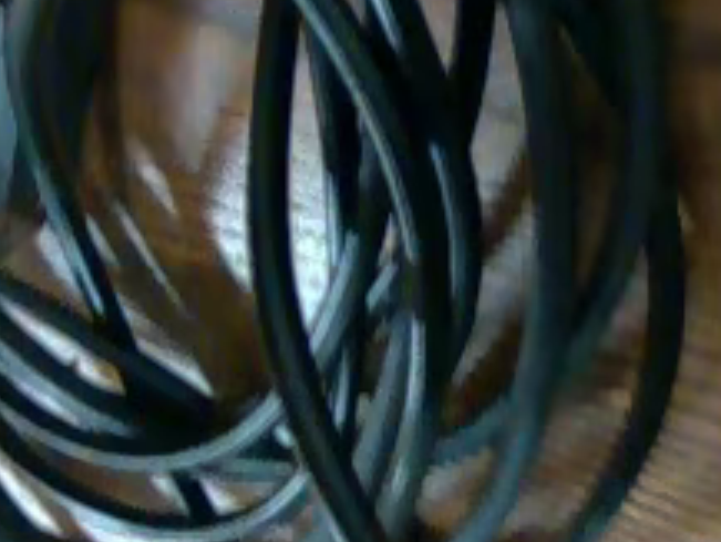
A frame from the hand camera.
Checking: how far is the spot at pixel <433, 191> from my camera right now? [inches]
Approximately 3.9 inches
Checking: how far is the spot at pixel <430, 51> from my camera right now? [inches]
Approximately 3.9 inches
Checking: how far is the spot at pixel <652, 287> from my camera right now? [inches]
Approximately 3.8 inches
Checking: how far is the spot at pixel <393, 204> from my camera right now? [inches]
Approximately 3.9 inches
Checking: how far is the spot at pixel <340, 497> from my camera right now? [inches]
Approximately 3.9 inches
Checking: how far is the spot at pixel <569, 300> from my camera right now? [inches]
Approximately 3.8 inches
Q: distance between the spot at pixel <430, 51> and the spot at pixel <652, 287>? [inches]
Approximately 1.2 inches
